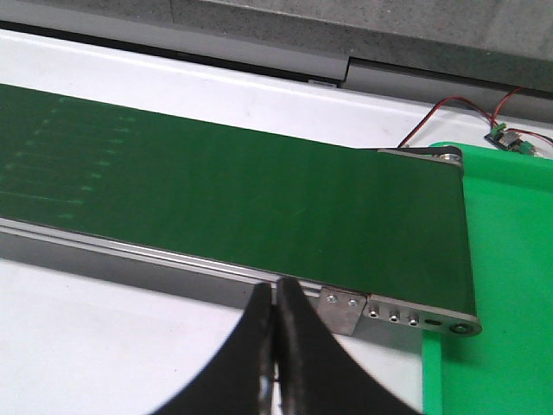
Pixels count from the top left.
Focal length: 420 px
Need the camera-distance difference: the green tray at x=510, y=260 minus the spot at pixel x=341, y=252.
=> ~0.082 m.
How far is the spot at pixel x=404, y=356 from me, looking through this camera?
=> ~0.346 m.
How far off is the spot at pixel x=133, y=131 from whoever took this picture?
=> ~0.394 m.
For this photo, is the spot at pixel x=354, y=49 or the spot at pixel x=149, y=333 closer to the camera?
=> The spot at pixel x=149, y=333.
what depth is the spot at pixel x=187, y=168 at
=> ~0.371 m.
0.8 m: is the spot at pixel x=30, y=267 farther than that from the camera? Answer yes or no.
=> No.
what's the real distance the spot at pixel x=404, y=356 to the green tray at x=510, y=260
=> ~0.151 m.
